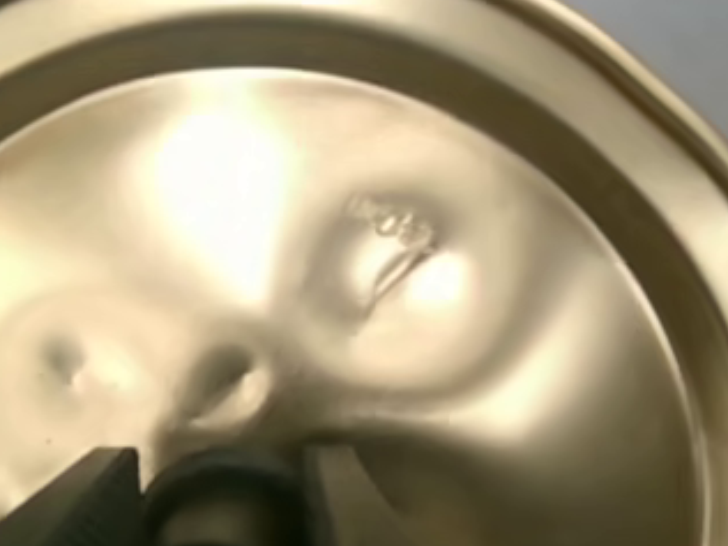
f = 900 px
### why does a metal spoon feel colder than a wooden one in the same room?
metal conducts heat away from your hand faster than wood does, so it feels colder even at the same temperature.

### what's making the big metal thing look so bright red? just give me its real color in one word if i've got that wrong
gold

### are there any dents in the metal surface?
yes, the metal has several dents in it.

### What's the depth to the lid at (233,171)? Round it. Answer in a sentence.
The photo places the lid at (233,171) at a depth of 14 centimetres.

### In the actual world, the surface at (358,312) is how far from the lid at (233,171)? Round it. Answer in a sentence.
The direct distance between the surface at (358,312) and the lid at (233,171) works out to 3 centimetres.

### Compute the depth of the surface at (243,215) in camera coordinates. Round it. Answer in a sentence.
In this image, the depth of the surface at (243,215) is roughly 14 centimetres.

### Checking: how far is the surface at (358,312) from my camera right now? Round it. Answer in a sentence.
The range from the camera to the surface at (358,312) is 14 centimetres.

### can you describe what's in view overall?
a shiny, gold-colored round metal piece with a raised rim fills most of the view, and its surface is dented and reflects bright light. dark parts, likely the gripper, show at the bottom edge. a bit of plain grey background is visible in the top right corner.

